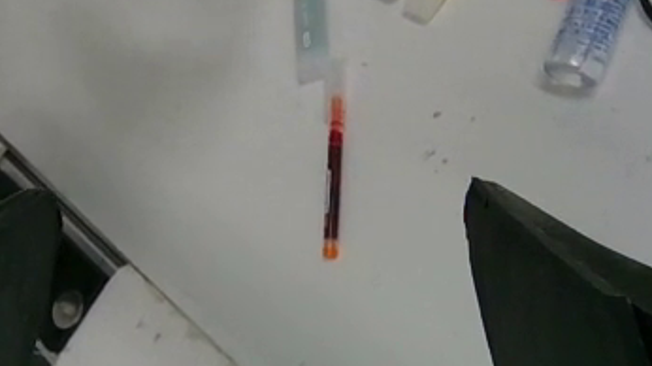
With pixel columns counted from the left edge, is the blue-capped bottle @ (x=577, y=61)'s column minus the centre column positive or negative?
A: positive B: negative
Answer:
A
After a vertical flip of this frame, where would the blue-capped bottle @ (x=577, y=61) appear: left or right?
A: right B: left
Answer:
A
